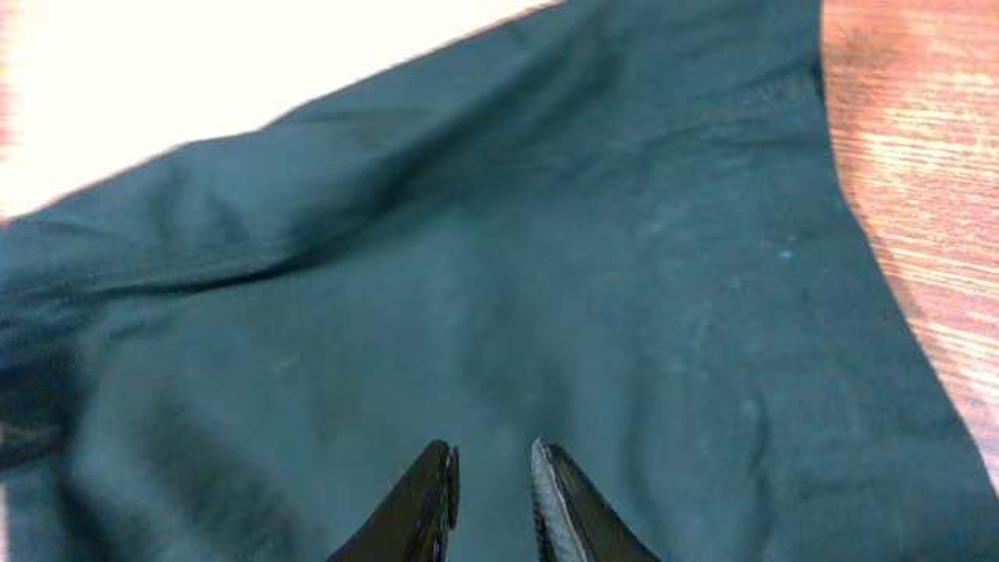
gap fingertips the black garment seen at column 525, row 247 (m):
0.157
